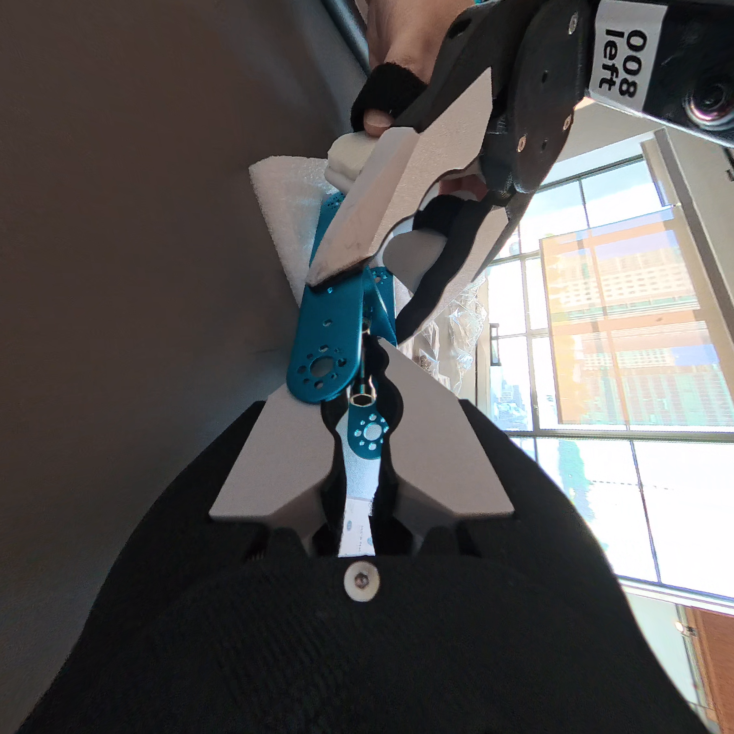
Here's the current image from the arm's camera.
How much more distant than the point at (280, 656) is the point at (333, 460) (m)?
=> 0.03
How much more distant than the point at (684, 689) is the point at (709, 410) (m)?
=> 0.60
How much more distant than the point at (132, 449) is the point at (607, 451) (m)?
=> 2.86
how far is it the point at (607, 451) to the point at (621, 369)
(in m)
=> 0.85
